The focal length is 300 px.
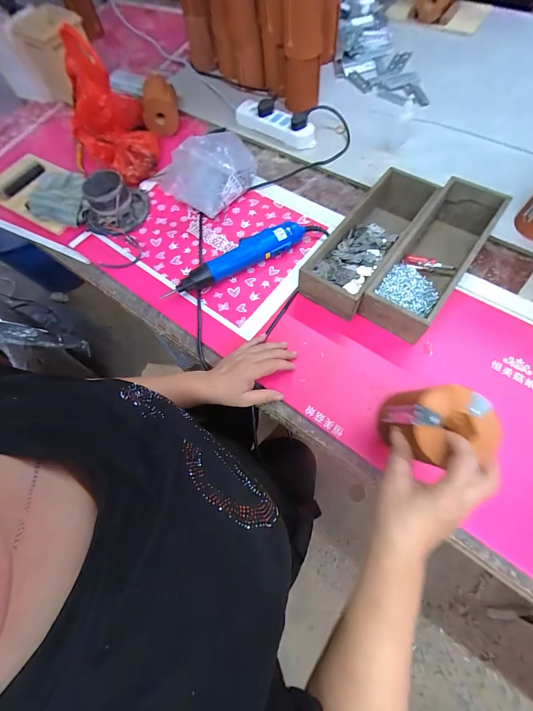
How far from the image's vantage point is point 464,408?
0.281m

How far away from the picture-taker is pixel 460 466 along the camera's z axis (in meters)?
0.250

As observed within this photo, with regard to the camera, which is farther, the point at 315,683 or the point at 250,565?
the point at 315,683

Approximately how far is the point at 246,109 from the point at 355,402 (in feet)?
2.350

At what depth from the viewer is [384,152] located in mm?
656

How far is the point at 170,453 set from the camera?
23.4cm

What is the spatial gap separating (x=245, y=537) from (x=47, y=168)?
2.825 ft

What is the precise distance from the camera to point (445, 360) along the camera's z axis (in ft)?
1.492

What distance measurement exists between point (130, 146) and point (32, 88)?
1.518 ft

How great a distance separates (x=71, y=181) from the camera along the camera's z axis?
62.6 cm

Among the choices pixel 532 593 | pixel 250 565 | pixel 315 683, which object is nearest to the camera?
pixel 250 565

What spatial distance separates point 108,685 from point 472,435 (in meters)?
0.300

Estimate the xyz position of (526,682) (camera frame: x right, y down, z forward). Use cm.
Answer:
(68.0, 85.6, 79.0)

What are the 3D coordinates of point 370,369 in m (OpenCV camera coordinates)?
(0.159, 0.022, 0.461)

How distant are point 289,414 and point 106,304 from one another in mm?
1264

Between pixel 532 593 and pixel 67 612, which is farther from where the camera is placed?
pixel 532 593

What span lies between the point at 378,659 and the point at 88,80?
89.5 cm

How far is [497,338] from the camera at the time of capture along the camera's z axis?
45.9cm

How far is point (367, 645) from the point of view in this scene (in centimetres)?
23.6

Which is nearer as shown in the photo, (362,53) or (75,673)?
(75,673)

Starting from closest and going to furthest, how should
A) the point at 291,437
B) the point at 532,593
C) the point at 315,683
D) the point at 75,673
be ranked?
the point at 75,673 < the point at 315,683 < the point at 532,593 < the point at 291,437

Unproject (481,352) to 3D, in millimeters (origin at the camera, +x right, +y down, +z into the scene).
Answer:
(323, -5, 454)

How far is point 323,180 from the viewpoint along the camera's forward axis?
642 mm
